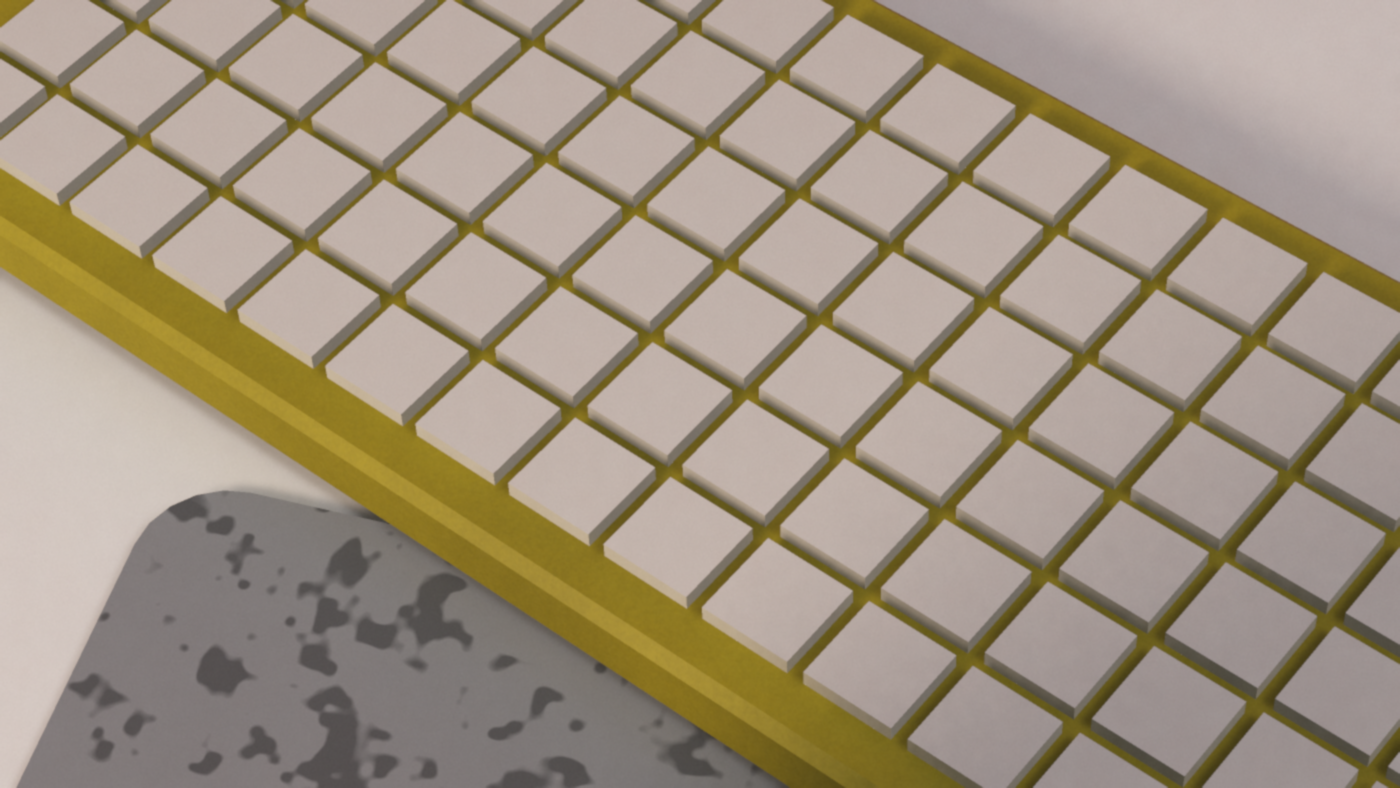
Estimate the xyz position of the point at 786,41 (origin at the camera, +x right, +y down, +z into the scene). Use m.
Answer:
(0.015, -0.060, 0.589)

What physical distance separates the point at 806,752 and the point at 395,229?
0.118 metres

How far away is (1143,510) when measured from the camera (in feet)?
1.737

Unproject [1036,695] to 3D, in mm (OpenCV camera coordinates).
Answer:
(49, 44, 509)

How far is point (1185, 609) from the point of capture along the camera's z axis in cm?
51.4

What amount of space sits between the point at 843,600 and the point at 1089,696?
3.9 cm

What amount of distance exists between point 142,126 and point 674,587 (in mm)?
132

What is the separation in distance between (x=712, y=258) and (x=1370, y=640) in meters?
0.124

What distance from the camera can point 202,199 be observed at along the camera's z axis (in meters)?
0.573

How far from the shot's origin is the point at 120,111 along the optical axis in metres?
0.583

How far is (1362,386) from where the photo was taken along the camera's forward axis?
0.543 m

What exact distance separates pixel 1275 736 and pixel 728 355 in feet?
0.350

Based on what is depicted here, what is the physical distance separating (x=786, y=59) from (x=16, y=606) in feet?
0.517

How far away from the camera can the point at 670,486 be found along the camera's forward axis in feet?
1.742

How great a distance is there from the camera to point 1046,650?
0.510 meters

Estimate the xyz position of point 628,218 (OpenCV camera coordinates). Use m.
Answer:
(-0.012, -0.029, 0.569)

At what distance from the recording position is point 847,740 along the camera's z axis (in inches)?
19.89

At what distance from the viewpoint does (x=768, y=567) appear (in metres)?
0.521
